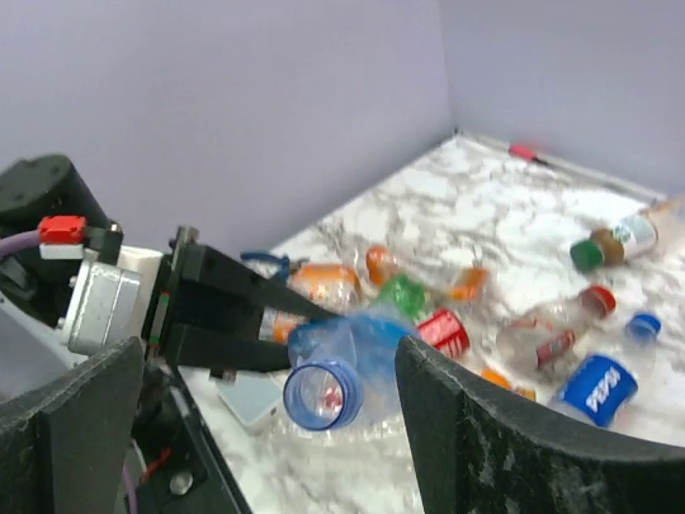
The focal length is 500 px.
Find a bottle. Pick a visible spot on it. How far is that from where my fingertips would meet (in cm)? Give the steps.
Where the fingertips would meet: at (267, 348), depth ≈ 14.9 cm
Bottle: at (608, 375), depth ≈ 49.9 cm
Forward = object depth - fingertip depth = 49.9 - 14.9 = 35.0 cm
Right of the fingertips ≈ 33.2 cm
Down from the fingertips ≈ 7.4 cm
Total distance = √(forward² + right² + down²) = √(35.0² + 33.2² + 7.4²) = 48.8 cm
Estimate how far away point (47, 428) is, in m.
0.09
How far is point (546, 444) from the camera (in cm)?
6.7
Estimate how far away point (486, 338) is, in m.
0.63
